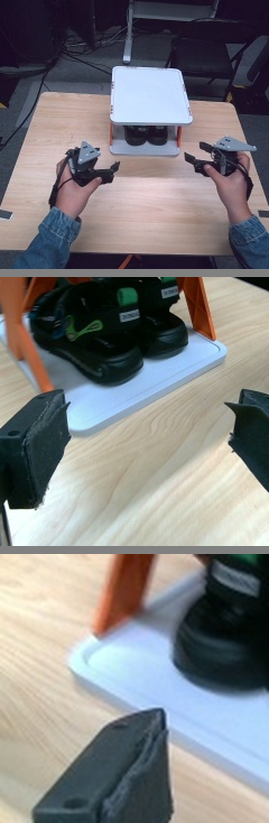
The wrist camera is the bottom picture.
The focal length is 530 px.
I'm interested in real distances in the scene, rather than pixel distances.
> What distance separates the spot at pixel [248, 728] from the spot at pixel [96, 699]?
0.101 m
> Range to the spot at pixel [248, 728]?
0.282 m
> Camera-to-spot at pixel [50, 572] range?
0.472 m
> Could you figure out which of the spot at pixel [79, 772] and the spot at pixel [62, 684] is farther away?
The spot at pixel [62, 684]
